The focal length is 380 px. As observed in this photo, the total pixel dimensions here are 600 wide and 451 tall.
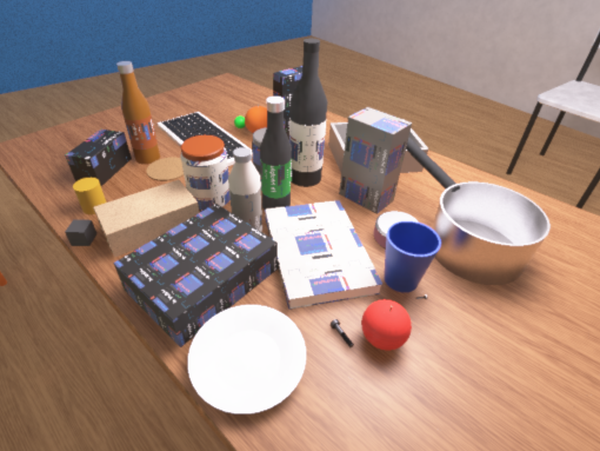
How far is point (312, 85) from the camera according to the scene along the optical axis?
72.0cm

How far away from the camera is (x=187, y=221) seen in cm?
65.0

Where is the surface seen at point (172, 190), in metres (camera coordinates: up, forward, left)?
(0.070, 0.736, 0.252)

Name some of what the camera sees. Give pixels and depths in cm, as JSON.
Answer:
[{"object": "coaster", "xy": [166, 170], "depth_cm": 88.2}, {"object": "box", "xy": [99, 156], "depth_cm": 80.5}, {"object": "bottle", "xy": [138, 117], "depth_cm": 82.9}, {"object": "plate", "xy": [246, 359], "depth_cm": 53.0}]

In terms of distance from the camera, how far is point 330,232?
0.703 metres

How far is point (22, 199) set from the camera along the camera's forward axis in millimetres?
1905

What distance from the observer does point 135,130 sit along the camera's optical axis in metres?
0.847

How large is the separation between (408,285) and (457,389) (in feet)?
0.528

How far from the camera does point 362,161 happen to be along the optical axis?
74.6 centimetres

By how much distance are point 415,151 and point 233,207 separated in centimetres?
38.2

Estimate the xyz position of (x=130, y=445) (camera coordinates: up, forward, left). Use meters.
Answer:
(-0.624, 1.081, 0.483)

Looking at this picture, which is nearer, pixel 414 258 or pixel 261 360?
pixel 261 360

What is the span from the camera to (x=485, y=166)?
228.2 cm

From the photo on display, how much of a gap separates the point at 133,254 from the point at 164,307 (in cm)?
12.4

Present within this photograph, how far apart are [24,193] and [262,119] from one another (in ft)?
1.896

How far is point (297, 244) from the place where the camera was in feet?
2.219

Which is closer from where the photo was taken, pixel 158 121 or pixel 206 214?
pixel 206 214

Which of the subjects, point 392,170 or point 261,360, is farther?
point 392,170
